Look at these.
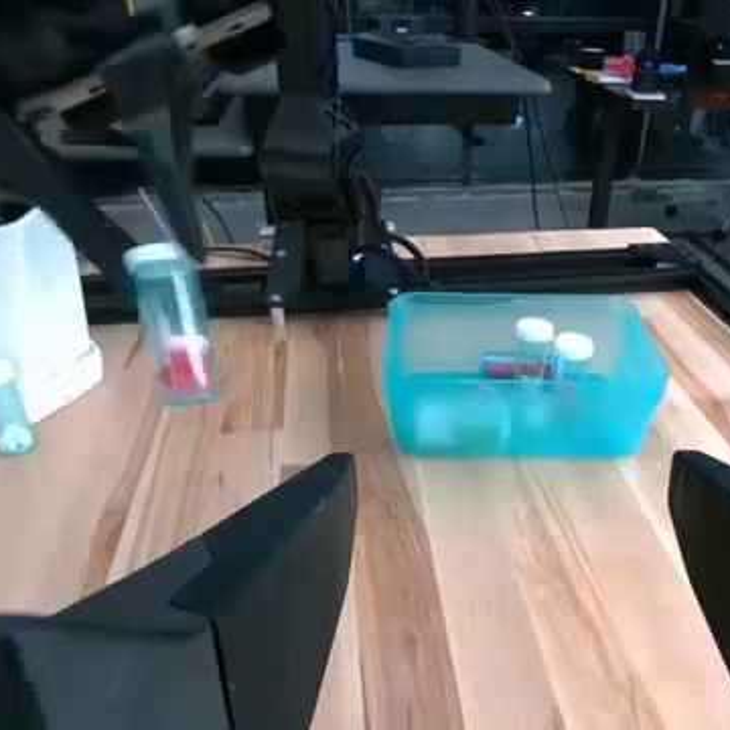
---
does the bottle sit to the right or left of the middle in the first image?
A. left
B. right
A.
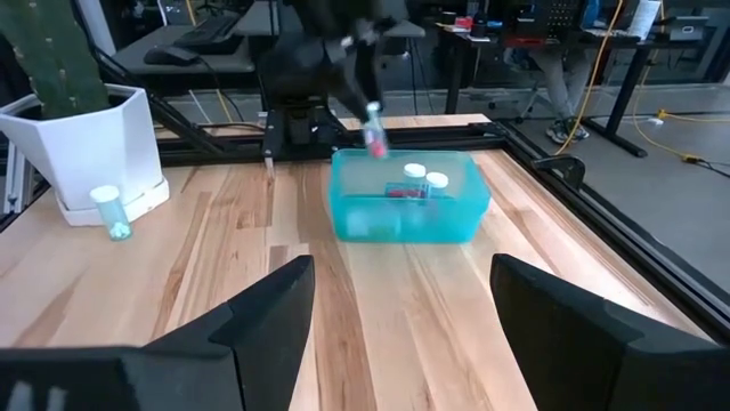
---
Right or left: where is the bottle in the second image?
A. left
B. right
A.
